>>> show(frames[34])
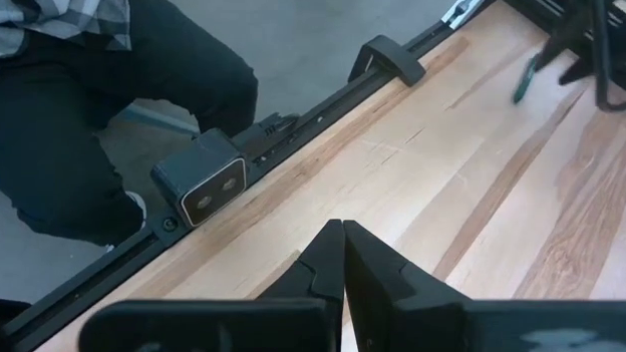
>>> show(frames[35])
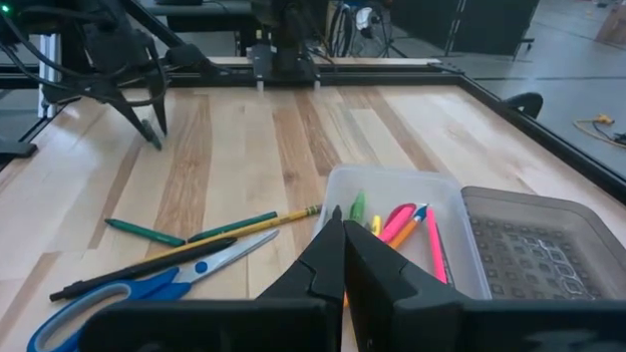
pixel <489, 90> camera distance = 62.8 centimetres.
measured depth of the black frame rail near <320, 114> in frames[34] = 27.4 centimetres.
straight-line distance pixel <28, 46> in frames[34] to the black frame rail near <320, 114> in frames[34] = 51.0 centimetres.
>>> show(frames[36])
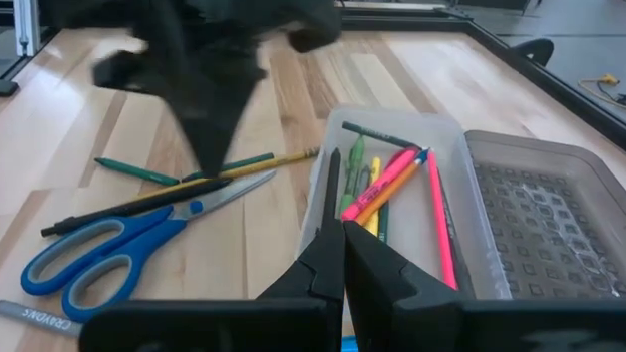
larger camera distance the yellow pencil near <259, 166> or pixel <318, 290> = The yellow pencil near <259, 166>.
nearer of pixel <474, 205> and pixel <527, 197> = Pixel <474, 205>.
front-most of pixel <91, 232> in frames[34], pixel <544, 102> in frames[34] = Pixel <544, 102> in frames[34].
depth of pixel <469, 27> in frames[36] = 64.9 centimetres.
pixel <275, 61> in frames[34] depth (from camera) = 139.7 centimetres.
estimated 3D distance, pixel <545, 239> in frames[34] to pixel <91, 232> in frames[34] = 65.9 centimetres.
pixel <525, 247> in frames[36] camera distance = 26.5 centimetres.
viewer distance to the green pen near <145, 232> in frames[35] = 30.3 centimetres.
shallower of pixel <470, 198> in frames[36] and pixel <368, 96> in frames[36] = Pixel <470, 198> in frames[36].
